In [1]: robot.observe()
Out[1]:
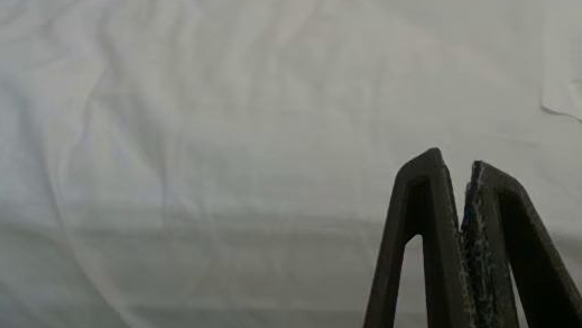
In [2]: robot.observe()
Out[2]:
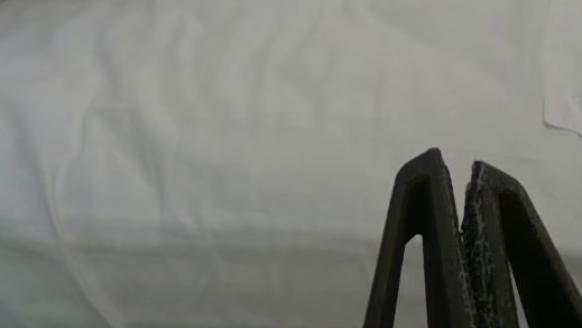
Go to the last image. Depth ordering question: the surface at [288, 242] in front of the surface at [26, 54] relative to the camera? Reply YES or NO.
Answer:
YES
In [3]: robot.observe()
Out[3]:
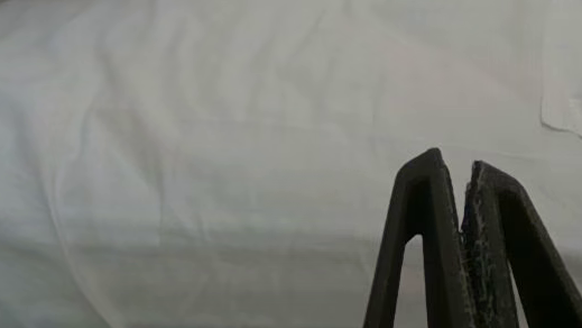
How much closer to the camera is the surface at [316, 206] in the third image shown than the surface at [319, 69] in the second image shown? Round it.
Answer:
7 centimetres
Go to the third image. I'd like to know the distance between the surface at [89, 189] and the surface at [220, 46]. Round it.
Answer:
approx. 14 centimetres
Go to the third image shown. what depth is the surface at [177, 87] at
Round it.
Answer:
approx. 48 centimetres
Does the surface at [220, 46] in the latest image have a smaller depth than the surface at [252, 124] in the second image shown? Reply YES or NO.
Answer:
NO
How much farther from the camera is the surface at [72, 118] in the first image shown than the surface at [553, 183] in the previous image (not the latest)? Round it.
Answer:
8 centimetres
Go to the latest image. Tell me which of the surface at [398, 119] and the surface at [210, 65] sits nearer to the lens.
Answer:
the surface at [398, 119]
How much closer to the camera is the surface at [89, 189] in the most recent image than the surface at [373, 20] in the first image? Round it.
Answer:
7 centimetres
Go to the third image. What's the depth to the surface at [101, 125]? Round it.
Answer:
approx. 47 centimetres
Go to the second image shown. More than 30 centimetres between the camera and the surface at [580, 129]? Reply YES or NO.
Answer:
YES
